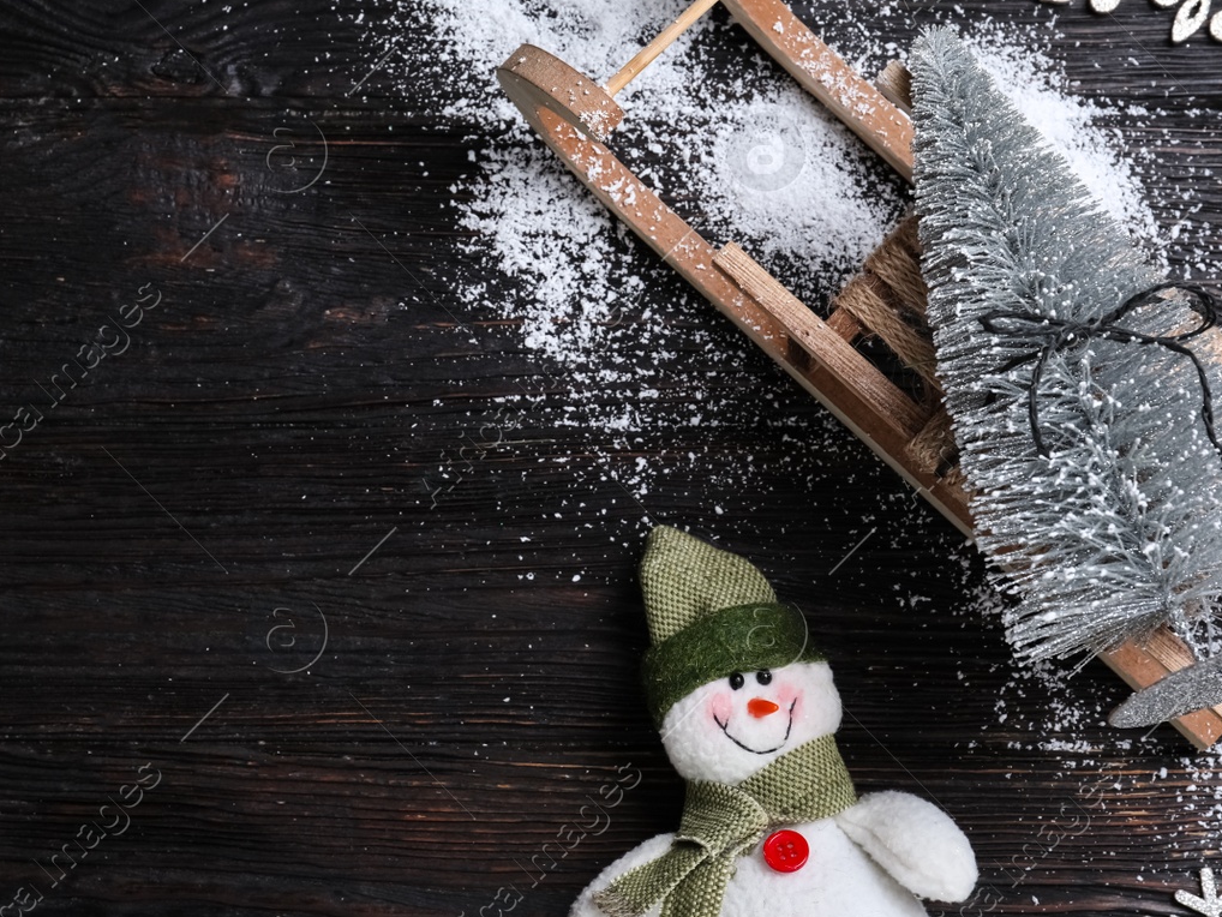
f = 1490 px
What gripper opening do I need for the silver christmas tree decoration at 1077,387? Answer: 6.2 cm
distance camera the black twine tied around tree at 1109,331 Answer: 32.7 cm
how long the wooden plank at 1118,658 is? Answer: 17.9 cm
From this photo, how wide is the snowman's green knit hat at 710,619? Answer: 4.8 cm
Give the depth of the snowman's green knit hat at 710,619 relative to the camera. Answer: 37.8 cm
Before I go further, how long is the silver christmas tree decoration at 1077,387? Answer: 14.3 cm
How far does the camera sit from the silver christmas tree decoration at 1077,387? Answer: 32.7 cm
